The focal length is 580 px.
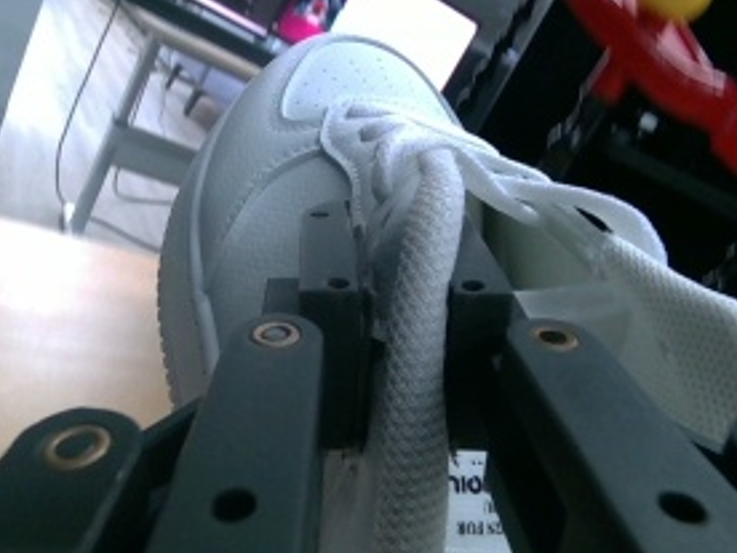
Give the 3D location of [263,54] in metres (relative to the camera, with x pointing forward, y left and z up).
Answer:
(1.135, 0.211, 0.442)

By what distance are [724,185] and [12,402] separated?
1538 mm

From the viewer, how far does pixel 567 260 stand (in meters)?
0.127

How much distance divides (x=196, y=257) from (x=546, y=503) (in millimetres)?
109

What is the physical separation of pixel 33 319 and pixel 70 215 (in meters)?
1.563

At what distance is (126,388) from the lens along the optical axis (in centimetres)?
35.9

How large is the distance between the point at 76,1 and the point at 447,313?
3.307 metres

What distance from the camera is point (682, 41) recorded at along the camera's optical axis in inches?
10.59

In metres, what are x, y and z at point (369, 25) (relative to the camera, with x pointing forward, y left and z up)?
(1.825, -0.002, 0.798)

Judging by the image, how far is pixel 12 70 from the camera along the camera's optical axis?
1381 mm

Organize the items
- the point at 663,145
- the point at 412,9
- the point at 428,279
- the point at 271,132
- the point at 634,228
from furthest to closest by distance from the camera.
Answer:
1. the point at 412,9
2. the point at 663,145
3. the point at 271,132
4. the point at 634,228
5. the point at 428,279

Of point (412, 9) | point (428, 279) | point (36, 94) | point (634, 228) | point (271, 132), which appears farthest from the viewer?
point (36, 94)

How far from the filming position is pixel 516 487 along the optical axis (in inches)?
3.09

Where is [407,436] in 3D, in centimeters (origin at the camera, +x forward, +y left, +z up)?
(8.8, -0.6, -2.4)

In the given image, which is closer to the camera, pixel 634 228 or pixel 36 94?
pixel 634 228

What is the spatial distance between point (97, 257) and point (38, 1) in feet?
4.002

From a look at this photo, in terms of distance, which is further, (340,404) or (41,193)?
(41,193)

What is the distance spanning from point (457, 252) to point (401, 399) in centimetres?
2.7

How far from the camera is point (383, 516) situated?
0.089 metres

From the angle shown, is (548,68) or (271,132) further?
(548,68)

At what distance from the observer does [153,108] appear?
179.4 centimetres

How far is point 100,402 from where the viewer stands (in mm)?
338

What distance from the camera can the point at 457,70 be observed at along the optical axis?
1964 millimetres
